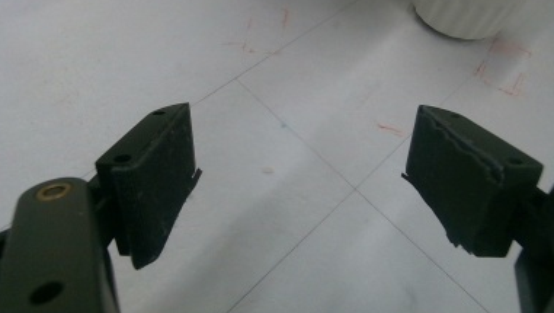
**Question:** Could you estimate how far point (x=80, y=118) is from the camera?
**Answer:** 16.7 centimeters.

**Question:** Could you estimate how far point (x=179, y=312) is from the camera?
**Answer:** 12.5 centimeters.

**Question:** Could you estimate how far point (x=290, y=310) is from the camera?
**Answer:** 12.6 centimeters.

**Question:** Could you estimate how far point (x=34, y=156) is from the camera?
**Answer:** 15.5 centimeters.

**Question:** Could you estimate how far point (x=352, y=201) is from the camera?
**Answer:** 15.0 centimeters.

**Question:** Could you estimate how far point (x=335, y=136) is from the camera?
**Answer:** 16.7 centimeters.

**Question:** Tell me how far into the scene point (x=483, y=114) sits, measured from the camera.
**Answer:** 17.6 centimeters.

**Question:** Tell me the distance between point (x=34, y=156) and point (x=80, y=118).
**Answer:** 2.8 centimeters.

